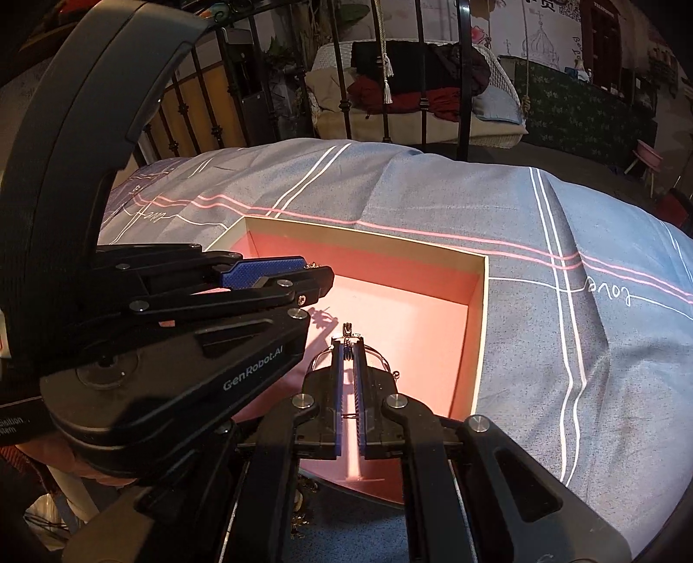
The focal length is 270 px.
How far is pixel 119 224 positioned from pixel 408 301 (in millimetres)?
531

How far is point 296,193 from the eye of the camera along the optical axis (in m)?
0.314

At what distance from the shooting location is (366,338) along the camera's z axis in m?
0.179

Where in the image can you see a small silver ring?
(347, 331)

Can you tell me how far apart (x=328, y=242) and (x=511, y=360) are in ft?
0.514

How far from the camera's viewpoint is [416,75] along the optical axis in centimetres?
102.2

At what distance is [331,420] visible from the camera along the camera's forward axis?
7.3 cm

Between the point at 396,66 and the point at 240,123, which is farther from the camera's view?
the point at 396,66

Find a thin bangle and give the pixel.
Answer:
[375,353]

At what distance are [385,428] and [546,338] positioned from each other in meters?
0.158

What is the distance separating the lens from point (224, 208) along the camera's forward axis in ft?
0.994

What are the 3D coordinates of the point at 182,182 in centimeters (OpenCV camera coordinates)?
(-30.8, -18.5, 41.2)

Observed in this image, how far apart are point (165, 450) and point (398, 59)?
1.555m

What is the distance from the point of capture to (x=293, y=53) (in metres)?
1.455

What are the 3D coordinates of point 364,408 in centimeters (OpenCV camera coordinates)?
(0.6, 4.0, 7.7)

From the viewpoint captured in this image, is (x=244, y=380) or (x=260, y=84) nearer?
(x=244, y=380)

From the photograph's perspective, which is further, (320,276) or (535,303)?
(535,303)

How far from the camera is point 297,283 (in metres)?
0.127

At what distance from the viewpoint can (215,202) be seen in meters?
0.316
